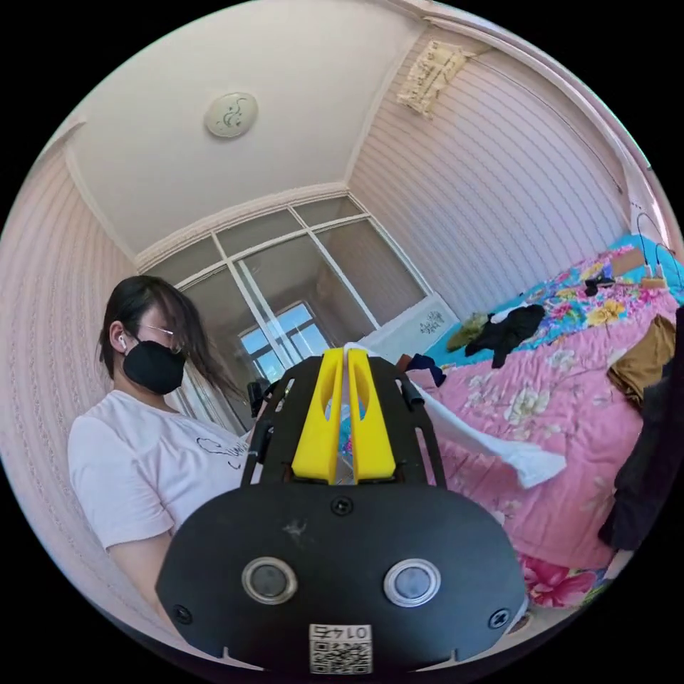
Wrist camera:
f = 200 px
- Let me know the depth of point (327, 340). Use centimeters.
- 175.0 cm
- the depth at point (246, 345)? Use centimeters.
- 153.8 cm
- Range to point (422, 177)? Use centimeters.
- 135.6 cm
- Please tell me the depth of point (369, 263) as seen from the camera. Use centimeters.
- 205.2 cm
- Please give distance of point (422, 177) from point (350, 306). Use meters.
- 1.457 m
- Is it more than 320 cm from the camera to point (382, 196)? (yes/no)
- No
